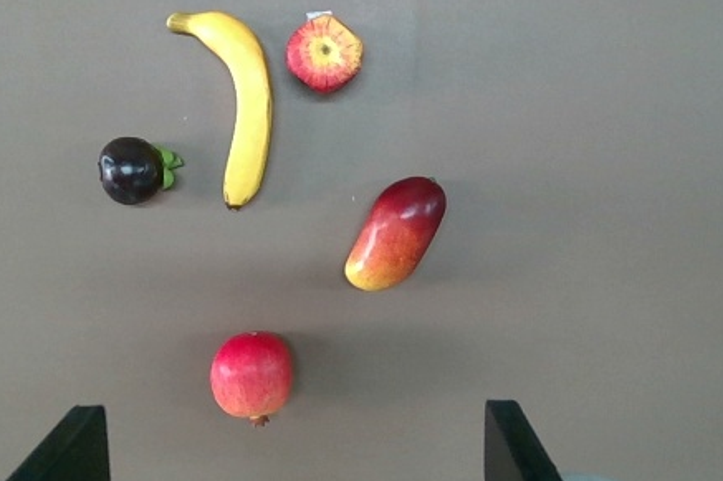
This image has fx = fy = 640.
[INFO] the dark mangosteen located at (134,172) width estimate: 2.6 inches
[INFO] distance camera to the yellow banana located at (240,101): 23.3 inches
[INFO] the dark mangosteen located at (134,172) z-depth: 22.6 inches
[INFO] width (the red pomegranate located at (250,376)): 3.0 inches
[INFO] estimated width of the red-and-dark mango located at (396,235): 2.4 inches
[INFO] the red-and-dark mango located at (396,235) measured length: 4.6 inches
